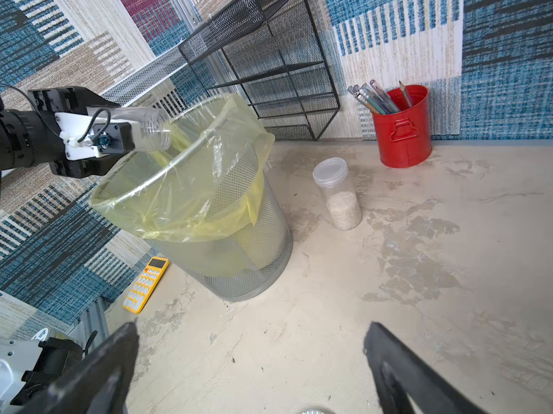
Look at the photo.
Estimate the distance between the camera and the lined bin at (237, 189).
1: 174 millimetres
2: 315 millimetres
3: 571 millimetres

2

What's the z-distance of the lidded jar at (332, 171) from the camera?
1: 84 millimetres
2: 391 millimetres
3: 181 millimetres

2

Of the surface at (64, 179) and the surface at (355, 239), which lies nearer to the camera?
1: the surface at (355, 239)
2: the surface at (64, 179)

1

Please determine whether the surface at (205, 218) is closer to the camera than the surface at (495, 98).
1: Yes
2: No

1

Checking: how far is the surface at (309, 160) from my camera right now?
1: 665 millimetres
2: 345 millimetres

1

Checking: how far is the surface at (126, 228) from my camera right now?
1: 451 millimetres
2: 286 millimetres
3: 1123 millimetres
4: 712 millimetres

2

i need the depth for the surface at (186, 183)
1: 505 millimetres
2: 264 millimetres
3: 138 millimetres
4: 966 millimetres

2

